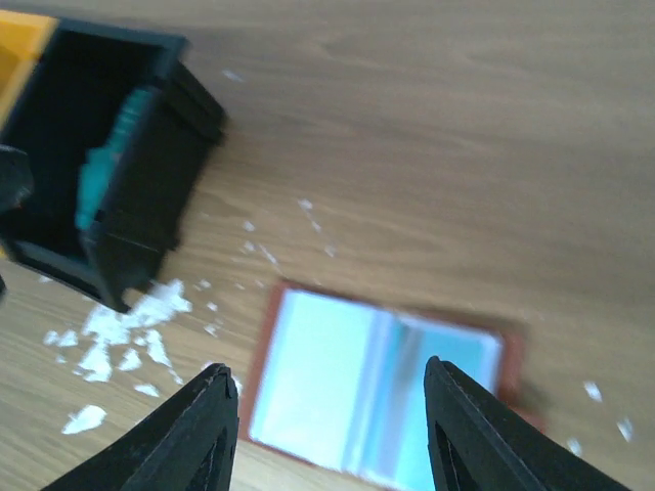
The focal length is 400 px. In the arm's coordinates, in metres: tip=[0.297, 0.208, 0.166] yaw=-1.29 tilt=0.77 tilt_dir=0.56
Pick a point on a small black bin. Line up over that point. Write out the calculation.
Small black bin: at (155, 205)
Spot straight below the gripper: (398, 369)
Offset right in the picture ≈ -0.159 m
Offset up in the picture ≈ 0.110 m
Picture right, in the arm's axes = (cos(yaw), sin(yaw)) = (cos(-1.29), sin(-1.29)) = (0.277, -0.961)
Picture up, in the arm's axes = (-sin(yaw), cos(yaw)) = (0.961, 0.277)
Move = offset right × picture right + offset up × picture up = -0.159 × (0.277, -0.961) + 0.110 × (0.961, 0.277) = (0.062, 0.183) m
New position = tip + move = (0.297, 0.208) + (0.062, 0.183) = (0.359, 0.391) m
Distance to move = √(0.062² + 0.183²) = 0.193 m
Already lined up (within 0.02 m)? 0.193 ≥ 0.02, so no
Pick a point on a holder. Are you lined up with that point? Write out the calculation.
Holder: at (149, 174)
Spot straight below the gripper: (398, 369)
Offset right in the picture ≈ -0.151 m
Offset up in the picture ≈ 0.125 m
Picture right, in the arm's axes = (cos(yaw), sin(yaw)) = (cos(-1.29), sin(-1.29)) = (0.277, -0.961)
Picture up, in the arm's axes = (-sin(yaw), cos(yaw)) = (0.961, 0.277)
Move = offset right × picture right + offset up × picture up = -0.151 × (0.277, -0.961) + 0.125 × (0.961, 0.277) = (0.078, 0.180) m
New position = tip + move = (0.297, 0.208) + (0.078, 0.180) = (0.375, 0.388) m
Distance to move = √(0.078² + 0.180²) = 0.196 m
Lined up (within 0.02 m)? 0.196 ≥ 0.02, so no
